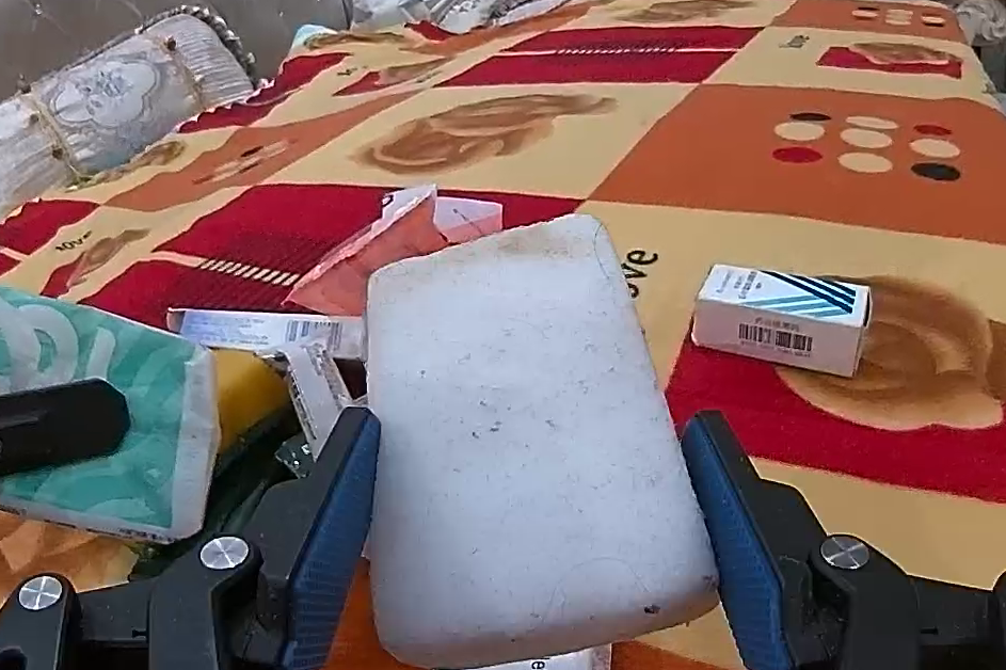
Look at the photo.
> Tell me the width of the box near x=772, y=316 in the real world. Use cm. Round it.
4 centimeters
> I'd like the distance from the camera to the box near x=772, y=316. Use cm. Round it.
25 centimeters
